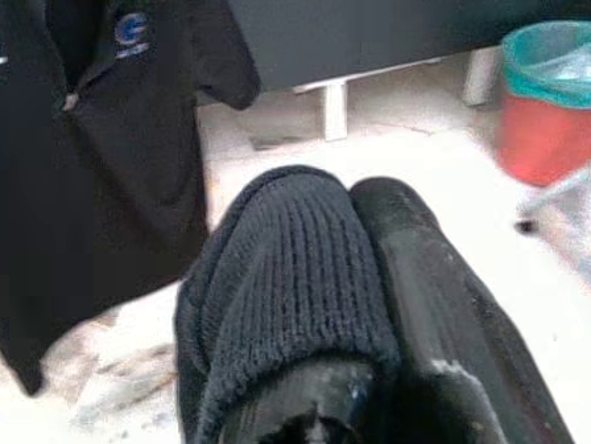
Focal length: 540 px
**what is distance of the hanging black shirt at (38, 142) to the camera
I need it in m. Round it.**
About 0.54 meters.

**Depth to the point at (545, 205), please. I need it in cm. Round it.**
It's about 109 centimeters away.

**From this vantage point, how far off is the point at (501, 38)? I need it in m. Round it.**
Roughly 1.12 meters from the viewpoint.

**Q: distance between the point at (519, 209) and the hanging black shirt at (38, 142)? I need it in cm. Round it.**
Close to 90 centimeters.

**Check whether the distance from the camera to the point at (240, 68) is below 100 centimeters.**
Yep

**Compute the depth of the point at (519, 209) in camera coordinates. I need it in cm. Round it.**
Looks like 109 centimeters.

